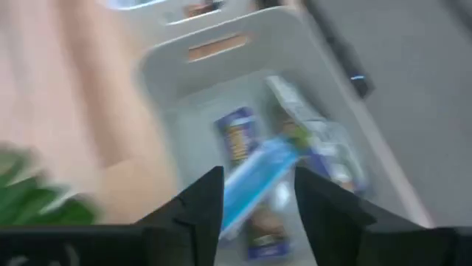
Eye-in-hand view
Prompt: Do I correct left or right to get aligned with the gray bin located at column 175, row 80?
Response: Hmm, left.

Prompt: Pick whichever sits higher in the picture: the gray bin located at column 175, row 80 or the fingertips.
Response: In the picture, the gray bin located at column 175, row 80 appears higher than the fingertips.

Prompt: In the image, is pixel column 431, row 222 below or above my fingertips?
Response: In the image, pixel column 431, row 222 is below the fingertips.

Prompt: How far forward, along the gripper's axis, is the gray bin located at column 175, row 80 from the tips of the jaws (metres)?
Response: 0.129 meters.

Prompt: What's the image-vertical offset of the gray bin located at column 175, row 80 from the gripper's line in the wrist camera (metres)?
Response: Approximately 0.025 meters up.

